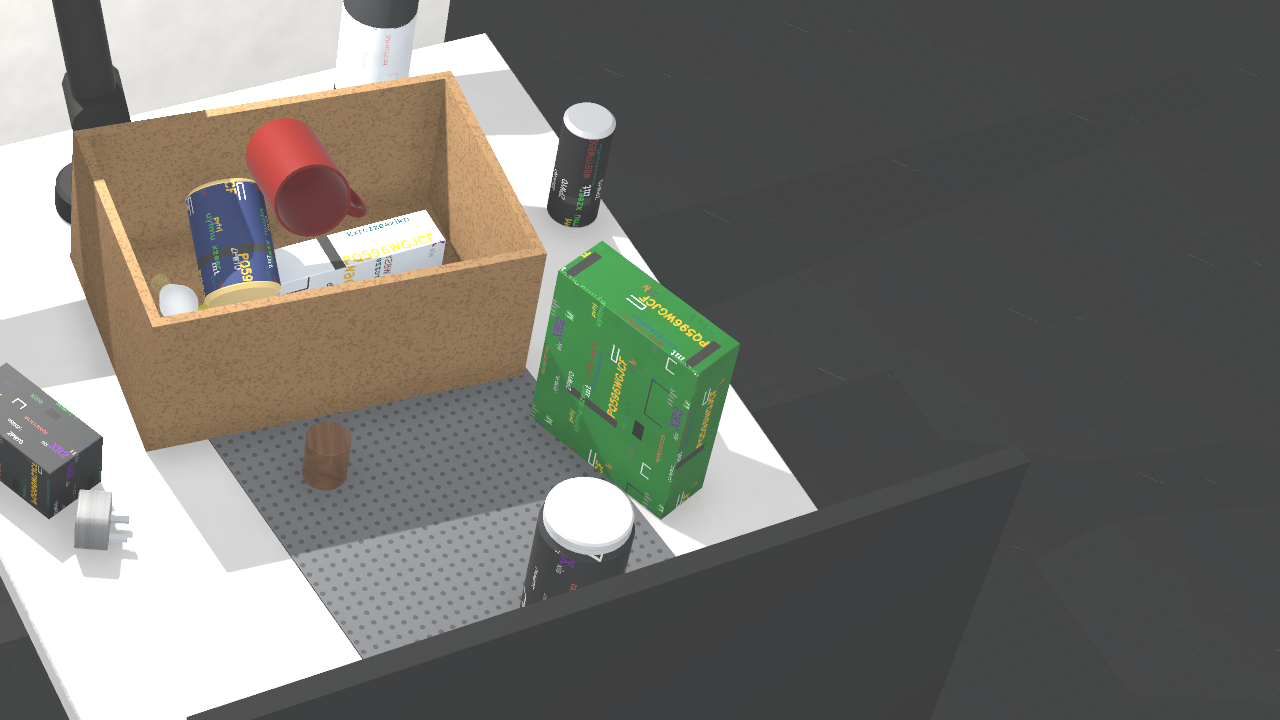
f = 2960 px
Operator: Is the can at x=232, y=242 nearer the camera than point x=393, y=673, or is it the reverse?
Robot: Going with point x=393, y=673.
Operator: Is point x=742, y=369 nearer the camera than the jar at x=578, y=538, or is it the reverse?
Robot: Going with the jar at x=578, y=538.
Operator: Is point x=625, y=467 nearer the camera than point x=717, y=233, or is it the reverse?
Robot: Going with point x=625, y=467.
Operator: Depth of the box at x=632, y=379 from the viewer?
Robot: 2.72 meters.
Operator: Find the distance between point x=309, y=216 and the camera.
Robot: Its depth is about 2.79 meters.
